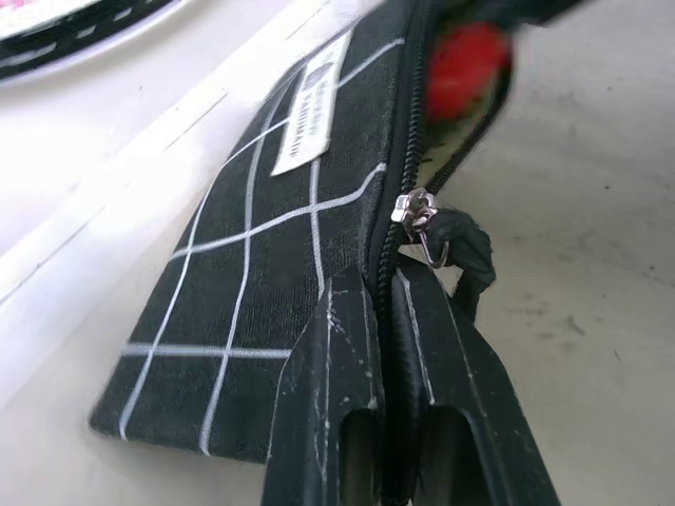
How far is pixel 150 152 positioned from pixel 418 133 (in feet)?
0.551

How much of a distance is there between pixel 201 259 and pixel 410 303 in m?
0.107

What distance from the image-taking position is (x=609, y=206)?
186 mm

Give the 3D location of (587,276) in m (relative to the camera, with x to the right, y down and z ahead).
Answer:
(0.101, 0.009, 0.166)

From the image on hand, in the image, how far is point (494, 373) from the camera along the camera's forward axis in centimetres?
6.2

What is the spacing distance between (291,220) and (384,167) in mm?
39

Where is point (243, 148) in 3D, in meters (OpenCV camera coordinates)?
(-0.041, -0.047, 0.181)

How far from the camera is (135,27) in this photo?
265 mm

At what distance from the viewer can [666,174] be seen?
0.635ft

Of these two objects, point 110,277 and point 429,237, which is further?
point 110,277

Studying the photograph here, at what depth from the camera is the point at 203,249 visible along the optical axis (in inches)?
6.30

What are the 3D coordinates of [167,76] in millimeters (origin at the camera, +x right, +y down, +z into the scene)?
(-103, -108, 249)

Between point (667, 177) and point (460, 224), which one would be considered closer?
point (460, 224)

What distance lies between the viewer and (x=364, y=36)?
13.8 cm

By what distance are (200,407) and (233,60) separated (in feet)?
0.704

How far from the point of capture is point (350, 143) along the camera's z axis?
0.388 ft

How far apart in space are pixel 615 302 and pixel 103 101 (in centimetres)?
27.9

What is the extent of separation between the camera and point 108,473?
0.448ft

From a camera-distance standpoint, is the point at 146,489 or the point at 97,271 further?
the point at 97,271

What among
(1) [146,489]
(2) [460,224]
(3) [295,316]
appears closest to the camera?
(2) [460,224]

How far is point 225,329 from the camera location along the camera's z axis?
130mm

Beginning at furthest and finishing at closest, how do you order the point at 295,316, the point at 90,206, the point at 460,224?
the point at 90,206 > the point at 295,316 > the point at 460,224

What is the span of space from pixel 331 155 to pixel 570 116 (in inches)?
6.57
